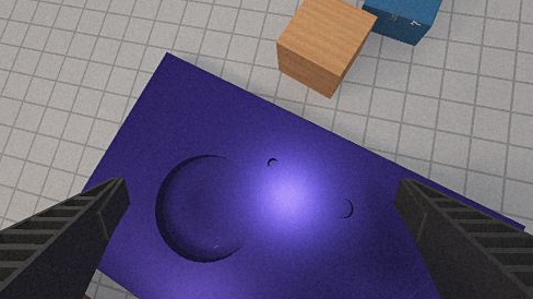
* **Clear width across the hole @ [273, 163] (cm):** 0.5
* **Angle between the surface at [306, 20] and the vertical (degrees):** 90
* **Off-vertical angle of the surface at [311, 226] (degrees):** 90
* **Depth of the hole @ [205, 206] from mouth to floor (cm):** 0.9
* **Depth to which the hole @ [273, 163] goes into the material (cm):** 0.9
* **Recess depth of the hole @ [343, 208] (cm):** 0.5
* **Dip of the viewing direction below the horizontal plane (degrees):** 81
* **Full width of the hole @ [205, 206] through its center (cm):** 4.9
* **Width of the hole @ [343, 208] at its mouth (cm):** 0.9
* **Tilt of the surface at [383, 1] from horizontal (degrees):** 1
